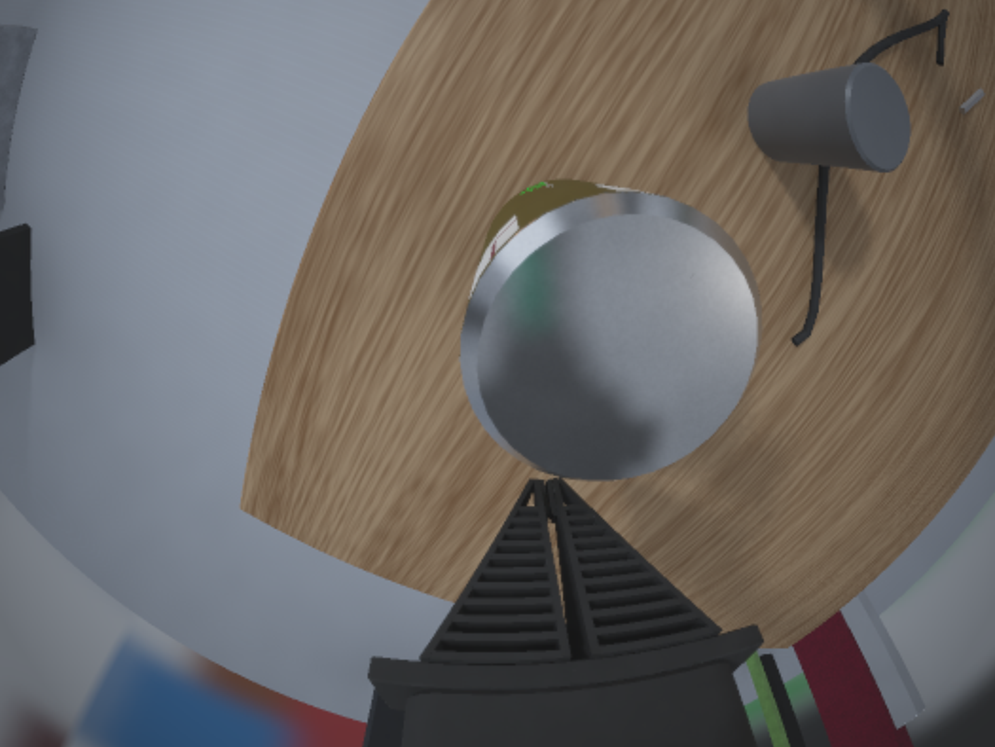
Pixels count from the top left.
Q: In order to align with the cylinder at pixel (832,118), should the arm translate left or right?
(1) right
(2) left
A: (1)
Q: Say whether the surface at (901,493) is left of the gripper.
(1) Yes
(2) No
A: (2)
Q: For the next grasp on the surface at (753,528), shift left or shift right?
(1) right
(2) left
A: (1)
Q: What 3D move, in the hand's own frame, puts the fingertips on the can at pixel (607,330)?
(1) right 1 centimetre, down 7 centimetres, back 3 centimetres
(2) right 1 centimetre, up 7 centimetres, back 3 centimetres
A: (2)
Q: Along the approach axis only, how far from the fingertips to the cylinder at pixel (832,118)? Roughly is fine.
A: 2 centimetres
